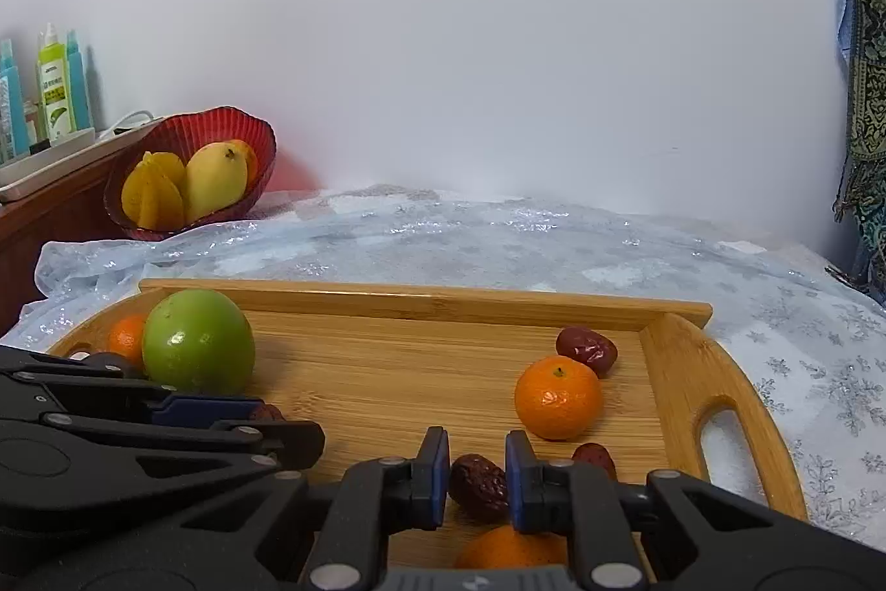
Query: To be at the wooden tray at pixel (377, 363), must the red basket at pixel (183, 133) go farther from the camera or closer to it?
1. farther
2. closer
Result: 2
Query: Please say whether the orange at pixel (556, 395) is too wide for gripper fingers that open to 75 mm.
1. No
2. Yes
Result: 1
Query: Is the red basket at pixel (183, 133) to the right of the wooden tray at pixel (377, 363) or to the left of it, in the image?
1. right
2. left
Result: 2
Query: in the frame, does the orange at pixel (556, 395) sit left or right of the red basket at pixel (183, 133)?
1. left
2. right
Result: 2
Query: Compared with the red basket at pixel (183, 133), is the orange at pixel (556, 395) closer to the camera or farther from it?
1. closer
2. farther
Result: 1
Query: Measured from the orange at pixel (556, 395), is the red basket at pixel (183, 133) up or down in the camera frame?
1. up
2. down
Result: 1
